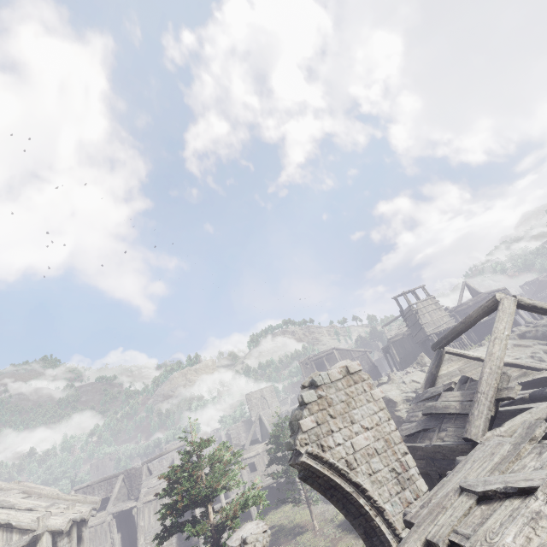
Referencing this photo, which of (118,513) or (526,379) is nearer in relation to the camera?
(526,379)

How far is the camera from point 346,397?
8023 mm

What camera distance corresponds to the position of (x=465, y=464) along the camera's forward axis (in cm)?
614

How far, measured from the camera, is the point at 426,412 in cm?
959

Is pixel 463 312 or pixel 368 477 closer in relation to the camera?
pixel 368 477

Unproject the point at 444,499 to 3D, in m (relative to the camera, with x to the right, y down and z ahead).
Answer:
(3.39, 4.48, 5.41)

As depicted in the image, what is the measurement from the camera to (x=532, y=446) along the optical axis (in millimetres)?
5297

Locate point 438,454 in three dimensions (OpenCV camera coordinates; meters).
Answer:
(4.88, 5.36, 8.12)

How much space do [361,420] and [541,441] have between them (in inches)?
148

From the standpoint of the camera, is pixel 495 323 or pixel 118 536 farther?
pixel 118 536

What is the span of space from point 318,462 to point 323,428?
0.82 meters

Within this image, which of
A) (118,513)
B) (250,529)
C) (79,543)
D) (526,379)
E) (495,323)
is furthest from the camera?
(118,513)

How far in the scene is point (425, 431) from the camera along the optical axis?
9.33 metres

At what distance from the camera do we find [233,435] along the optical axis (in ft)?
177

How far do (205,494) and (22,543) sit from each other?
8.64 metres

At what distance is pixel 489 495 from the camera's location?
184 inches

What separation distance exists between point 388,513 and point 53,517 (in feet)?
50.0

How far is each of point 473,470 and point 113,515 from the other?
33.0m

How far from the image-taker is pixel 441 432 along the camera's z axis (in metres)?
8.50

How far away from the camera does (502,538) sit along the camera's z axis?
3717mm

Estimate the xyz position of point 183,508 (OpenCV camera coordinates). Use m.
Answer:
(-3.96, 10.29, 12.00)

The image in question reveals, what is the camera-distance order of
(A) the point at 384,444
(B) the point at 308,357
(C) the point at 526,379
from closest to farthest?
(A) the point at 384,444, (C) the point at 526,379, (B) the point at 308,357

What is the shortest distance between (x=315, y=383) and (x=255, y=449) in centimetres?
2725
